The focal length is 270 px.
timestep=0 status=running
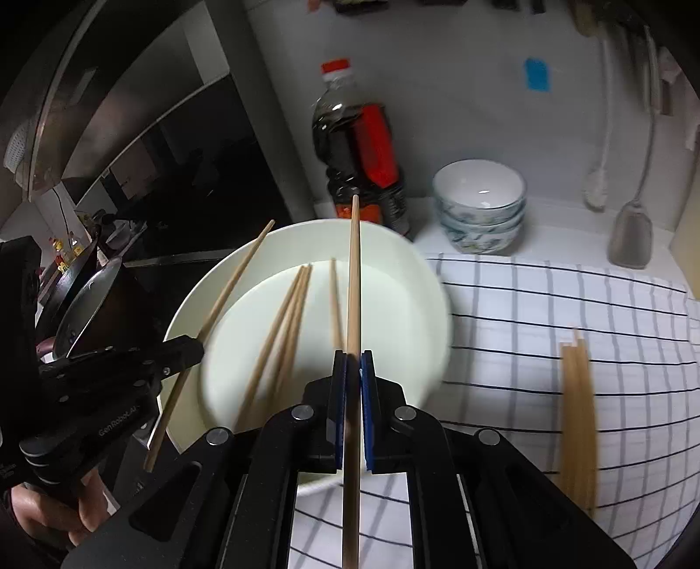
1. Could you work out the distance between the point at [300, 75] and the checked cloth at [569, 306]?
17.8 inches
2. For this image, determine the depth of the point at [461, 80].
9.0 inches
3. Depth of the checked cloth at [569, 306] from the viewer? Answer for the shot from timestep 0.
9.2 inches
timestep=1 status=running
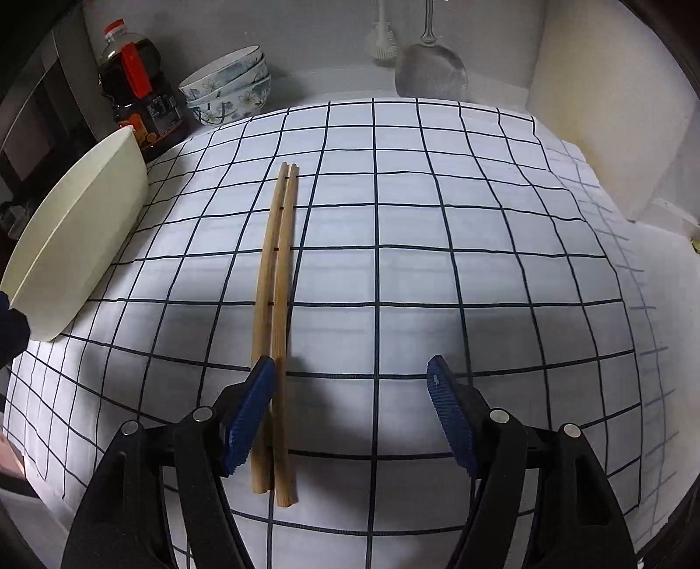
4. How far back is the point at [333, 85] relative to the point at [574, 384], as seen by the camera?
7.6 inches
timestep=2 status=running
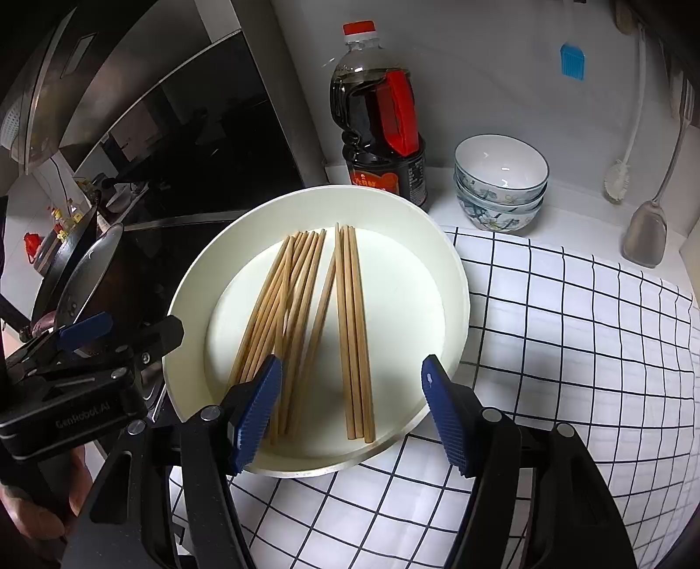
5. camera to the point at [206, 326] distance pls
11.3 inches
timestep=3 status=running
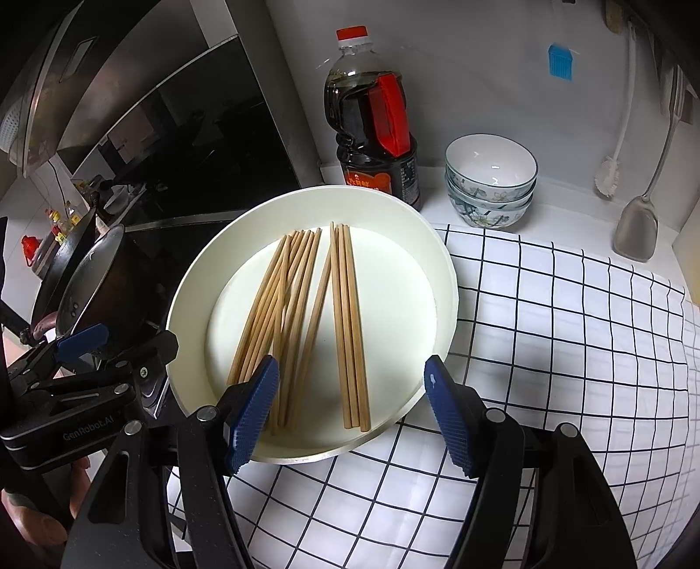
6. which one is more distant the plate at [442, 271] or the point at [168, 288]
The point at [168, 288]
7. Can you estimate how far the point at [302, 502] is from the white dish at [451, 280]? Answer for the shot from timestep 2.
9.3 inches
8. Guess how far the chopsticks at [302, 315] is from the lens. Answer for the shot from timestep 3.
10.8 inches
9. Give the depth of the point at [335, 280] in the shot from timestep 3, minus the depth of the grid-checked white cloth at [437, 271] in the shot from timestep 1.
5.4 inches
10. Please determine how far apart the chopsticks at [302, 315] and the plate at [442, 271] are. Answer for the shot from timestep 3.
5.7 inches
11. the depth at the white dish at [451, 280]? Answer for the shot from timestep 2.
8.3 inches
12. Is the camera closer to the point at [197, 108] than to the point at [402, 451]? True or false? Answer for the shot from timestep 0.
False
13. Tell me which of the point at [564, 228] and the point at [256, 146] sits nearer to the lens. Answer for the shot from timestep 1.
The point at [564, 228]
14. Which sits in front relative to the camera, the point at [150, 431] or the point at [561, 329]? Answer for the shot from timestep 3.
The point at [150, 431]
